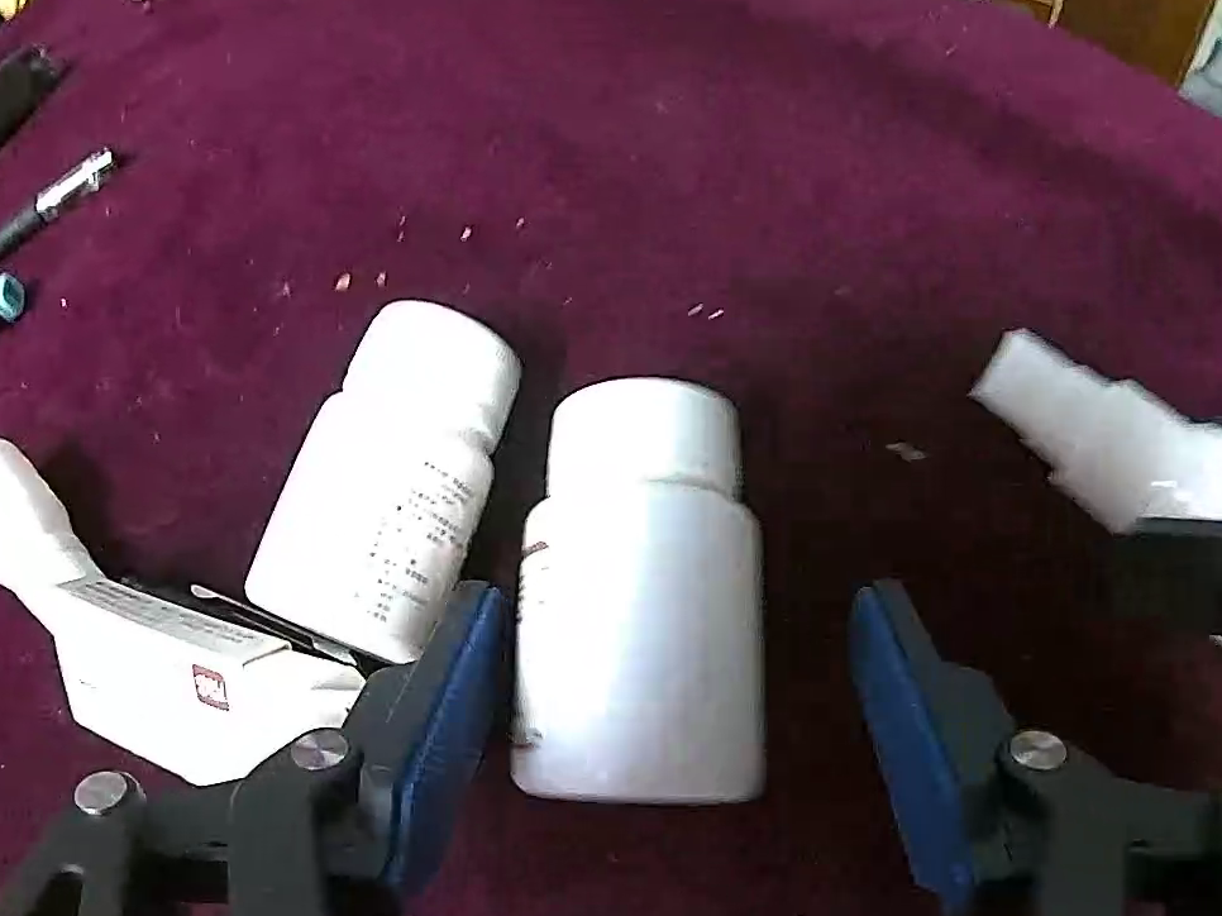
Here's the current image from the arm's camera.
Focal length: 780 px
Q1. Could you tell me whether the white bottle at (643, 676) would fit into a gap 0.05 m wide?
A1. Yes.

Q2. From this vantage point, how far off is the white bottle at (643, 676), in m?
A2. Depth: 0.101 m.

